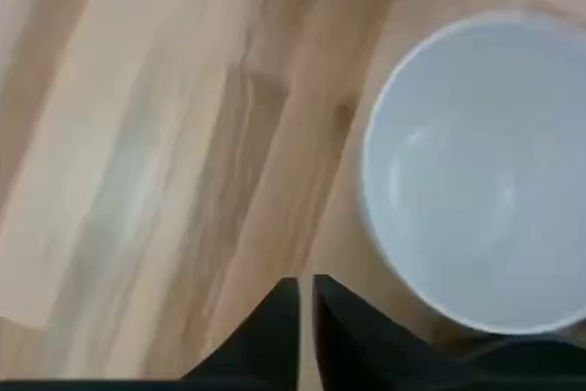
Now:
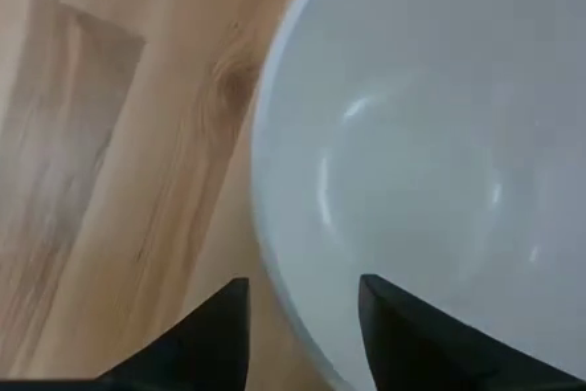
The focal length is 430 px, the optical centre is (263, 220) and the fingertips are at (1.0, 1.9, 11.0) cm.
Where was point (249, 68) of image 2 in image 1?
[352, 101]
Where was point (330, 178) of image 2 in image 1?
[398, 180]
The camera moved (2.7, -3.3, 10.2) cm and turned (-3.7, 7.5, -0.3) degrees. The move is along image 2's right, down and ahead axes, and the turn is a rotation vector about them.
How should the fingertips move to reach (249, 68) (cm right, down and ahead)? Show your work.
Same point in image 1: (352, 101)
Lens distortion: small
Without the rotation = (352, 101) rotated by (3.7, -7.5, 0.3) degrees = (296, 73)
Parallax in x = 296 - 249 = 47 px
Pixels from centre = 296 - 263 = 33 px
Depth = (focal length * move right - pixels from centre * move ahead) / parallax = (430 * 2.7 - 33 * 10.2) / 47 = (1161 - 336.6) / 47 = 824.4 / 47 = 17.5 cm
Right of the camera = (x - centre x) * depth / focal length = (249 - 263) * 17.5 / 430 = -0.6 cm
Down from the camera = (y - centre y) * depth / focal length = (68 - 220) * 17.5 / 430 = -6.2 cm
Offset = (right, down, depth) - fingertips = (-0.6, -6.2, 17.5) - (1.0, 1.9, 11.0) = (-1.6, -8.1, 6.5) cm
Between the fingers? no
